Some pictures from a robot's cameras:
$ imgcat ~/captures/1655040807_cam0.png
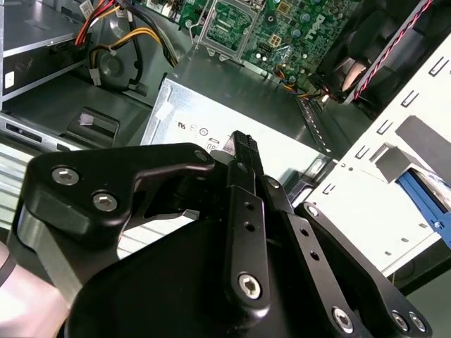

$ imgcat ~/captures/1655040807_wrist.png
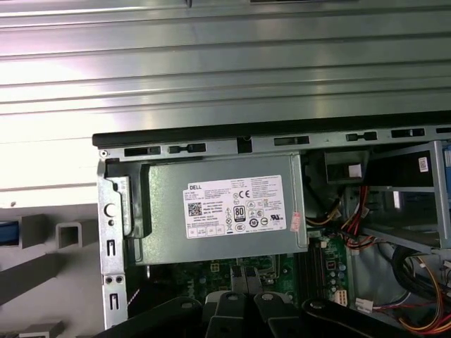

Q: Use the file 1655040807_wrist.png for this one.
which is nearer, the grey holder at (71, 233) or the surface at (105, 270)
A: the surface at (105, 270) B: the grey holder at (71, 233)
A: A
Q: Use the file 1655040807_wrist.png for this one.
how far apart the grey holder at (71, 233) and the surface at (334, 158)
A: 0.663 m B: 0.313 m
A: B
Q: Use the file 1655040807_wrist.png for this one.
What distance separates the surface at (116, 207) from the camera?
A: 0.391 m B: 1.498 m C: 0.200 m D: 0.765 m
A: C
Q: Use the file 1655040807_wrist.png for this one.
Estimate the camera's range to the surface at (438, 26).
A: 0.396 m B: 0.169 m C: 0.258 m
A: A
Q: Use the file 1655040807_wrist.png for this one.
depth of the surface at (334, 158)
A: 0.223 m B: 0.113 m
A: A
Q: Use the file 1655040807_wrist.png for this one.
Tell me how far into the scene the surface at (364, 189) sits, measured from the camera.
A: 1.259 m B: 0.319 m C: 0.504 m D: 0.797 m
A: B
